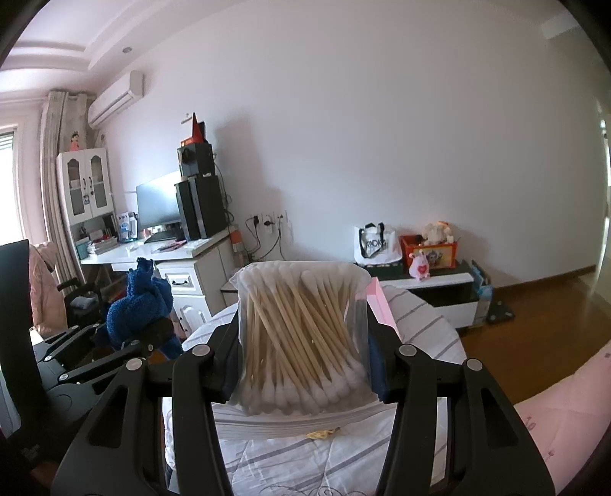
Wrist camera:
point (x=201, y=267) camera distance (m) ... 1.2
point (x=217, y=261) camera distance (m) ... 1.4
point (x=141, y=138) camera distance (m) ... 1.6
